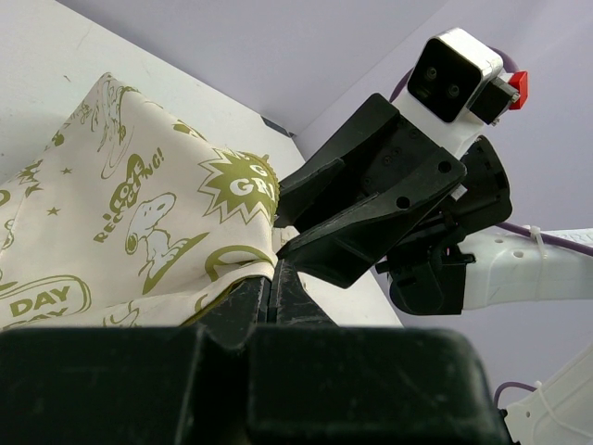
Question: What's the camera depth reading for the spot at x=354, y=273?
Answer: Roughly 22.2 cm.

Question: The spot at x=481, y=347 is how far from the camera?
Answer: Its depth is about 74.8 cm.

Question: Ranking the spot at x=587, y=133 and the spot at x=433, y=241 by distance from the camera, which comes out farther?
Answer: The spot at x=587, y=133 is further.

Question: How long would a straight line from the spot at x=354, y=273 to the spot at x=170, y=76 be?
Answer: It comes to 55.4 cm.

Question: Between the spot at x=28, y=233 and the spot at x=170, y=76, how much farther out is the latter?
Answer: It's 38.9 cm farther away.

Question: Please tell me the depth of the spot at x=459, y=260 as seen from the camera.
Answer: It's 31.1 cm away.

